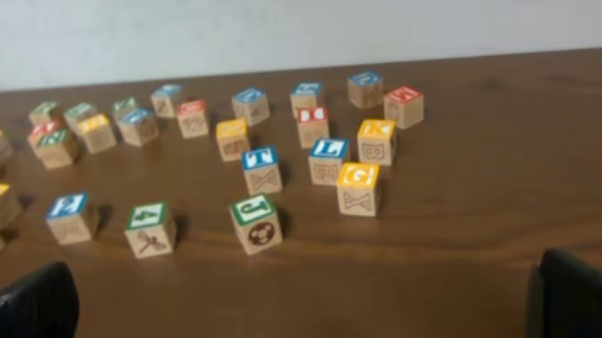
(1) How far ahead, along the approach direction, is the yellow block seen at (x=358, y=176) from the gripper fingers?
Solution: Approx. 23.7 cm
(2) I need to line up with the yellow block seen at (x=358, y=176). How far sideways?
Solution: Right by 4.7 cm
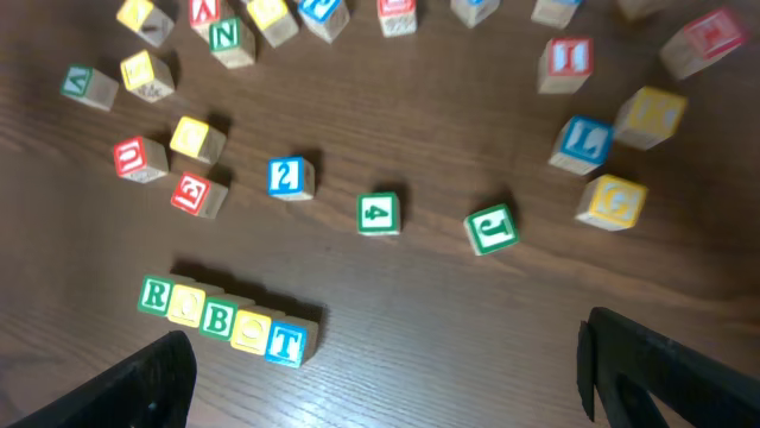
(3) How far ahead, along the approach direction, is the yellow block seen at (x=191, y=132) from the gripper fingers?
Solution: Approx. 25.7 cm
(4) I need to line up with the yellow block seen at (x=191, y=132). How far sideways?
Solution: Left by 16.1 cm
